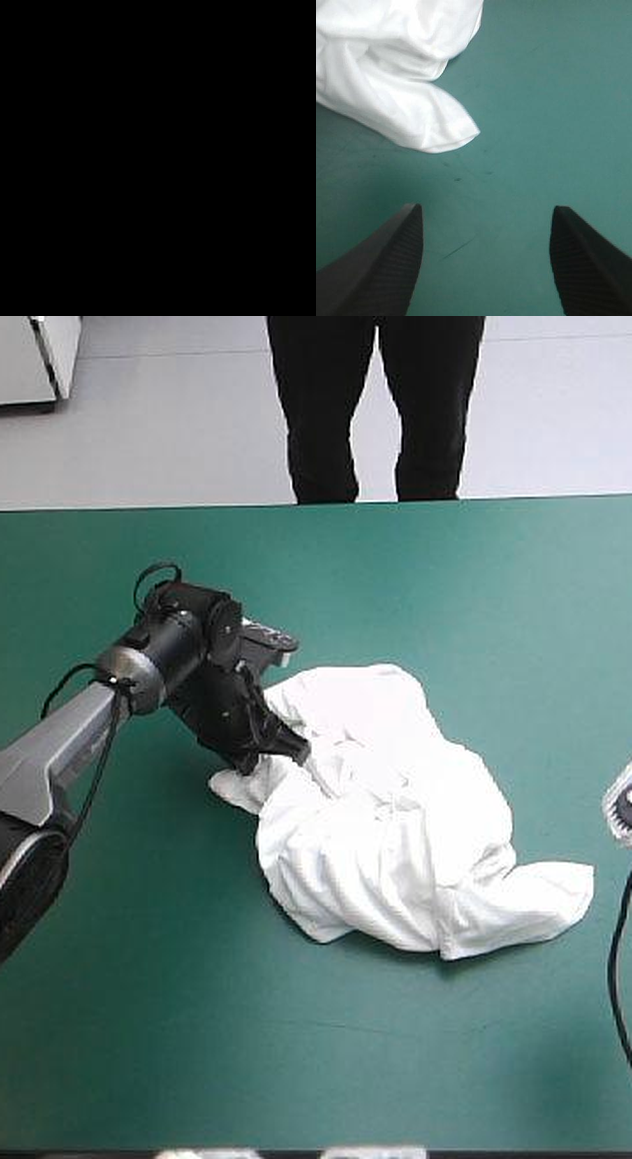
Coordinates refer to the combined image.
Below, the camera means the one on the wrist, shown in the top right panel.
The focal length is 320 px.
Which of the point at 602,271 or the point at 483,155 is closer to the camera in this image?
the point at 602,271

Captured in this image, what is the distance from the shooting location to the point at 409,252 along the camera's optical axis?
0.106m

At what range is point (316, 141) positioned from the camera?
288mm

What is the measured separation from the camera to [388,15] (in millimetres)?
304

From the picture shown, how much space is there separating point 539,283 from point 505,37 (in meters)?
0.261

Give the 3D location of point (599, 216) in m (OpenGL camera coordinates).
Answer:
(0.140, -0.065, -0.363)

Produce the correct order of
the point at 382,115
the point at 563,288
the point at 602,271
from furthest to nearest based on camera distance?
1. the point at 382,115
2. the point at 563,288
3. the point at 602,271

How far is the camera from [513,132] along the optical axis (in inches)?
13.38

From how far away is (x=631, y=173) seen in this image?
37.9 centimetres

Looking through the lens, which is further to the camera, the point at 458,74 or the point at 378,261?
the point at 458,74

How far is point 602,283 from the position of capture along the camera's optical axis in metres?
0.077

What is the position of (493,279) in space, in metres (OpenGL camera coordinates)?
(0.020, -0.119, -0.326)

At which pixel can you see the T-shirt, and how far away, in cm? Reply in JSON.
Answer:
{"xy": [426, 118], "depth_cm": 31.0}

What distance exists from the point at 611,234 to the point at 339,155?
0.295m

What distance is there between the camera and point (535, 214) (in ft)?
1.122

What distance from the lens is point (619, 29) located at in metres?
0.388

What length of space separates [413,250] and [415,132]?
20.6 cm

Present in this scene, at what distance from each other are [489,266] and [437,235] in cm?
6.1
